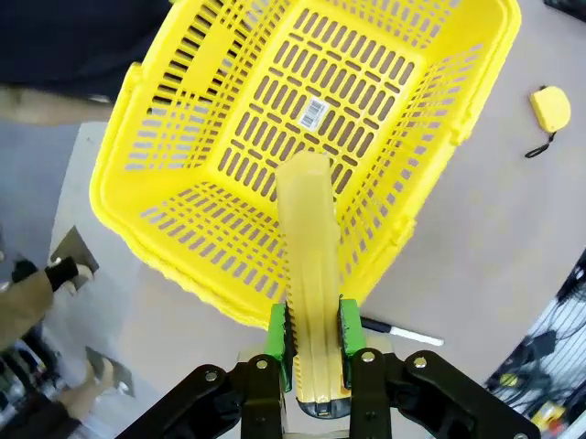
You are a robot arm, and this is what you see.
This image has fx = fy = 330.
[request] Who's farther from the camera here, the basket at (411, 165) or the knife at (310, 248)?
[reply] The basket
[request] Who's farther from the camera here, pixel (348, 318) or pixel (182, 305)?
[reply] Pixel (182, 305)
[request] Who's farther from the camera here, pixel (167, 71) or pixel (406, 69)?
[reply] Pixel (406, 69)
[request] Give the depth of pixel (268, 174) relative to the camera. I need it in centimetres.
[reply] Around 42.9 cm
[request] I wonder if pixel (546, 277) is further away from the camera than pixel (32, 50).
[reply] Yes
[request] Pixel (32, 50) is how far from the knife at (310, 248) (centimetres)?
[reply] Around 44.0 cm
